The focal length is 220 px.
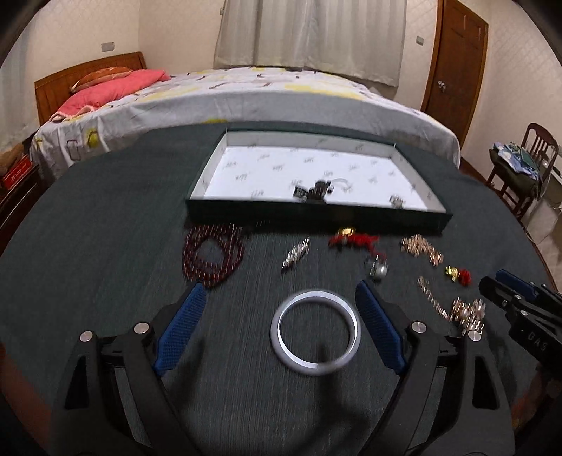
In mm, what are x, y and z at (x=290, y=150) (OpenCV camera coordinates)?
(16, -135, 369)

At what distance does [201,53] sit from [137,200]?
2049 millimetres

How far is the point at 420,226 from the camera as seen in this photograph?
0.234 meters

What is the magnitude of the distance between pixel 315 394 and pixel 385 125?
675 millimetres

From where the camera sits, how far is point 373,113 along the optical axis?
21.24 inches

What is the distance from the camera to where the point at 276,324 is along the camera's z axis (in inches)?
5.82

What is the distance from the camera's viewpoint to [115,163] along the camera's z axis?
1.085 ft

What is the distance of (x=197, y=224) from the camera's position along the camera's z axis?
0.746ft

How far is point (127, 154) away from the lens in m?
0.353

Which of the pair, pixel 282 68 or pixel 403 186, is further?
pixel 282 68

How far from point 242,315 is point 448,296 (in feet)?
0.690

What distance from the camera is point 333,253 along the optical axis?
21.1 cm

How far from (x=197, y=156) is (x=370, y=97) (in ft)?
2.117

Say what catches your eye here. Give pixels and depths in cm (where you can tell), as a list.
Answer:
- shallow green tray (351,215): 22.0 cm
- dark red bead bracelet (213,254)
- pale jade bangle (315,363)
- cord (314,190)
- silver clip (295,254): 19.9 cm
- red knot charm (353,240): 21.4 cm

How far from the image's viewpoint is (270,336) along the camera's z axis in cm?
14.9

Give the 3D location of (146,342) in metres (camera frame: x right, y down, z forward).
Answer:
(-0.051, 0.044, 0.061)

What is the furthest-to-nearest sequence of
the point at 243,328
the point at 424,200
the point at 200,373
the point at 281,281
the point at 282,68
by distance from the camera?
the point at 282,68, the point at 424,200, the point at 281,281, the point at 243,328, the point at 200,373

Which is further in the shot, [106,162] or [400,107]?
[400,107]
